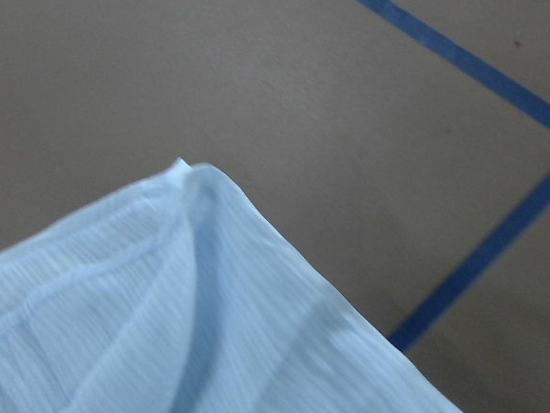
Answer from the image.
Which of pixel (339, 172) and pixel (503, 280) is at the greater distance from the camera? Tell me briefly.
The more distant is pixel (339, 172).
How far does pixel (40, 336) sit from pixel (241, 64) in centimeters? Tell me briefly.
That's roughly 19.8 cm.
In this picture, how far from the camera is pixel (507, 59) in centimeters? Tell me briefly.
It's roughly 21.8 cm from the lens.
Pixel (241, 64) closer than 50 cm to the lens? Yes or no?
Yes
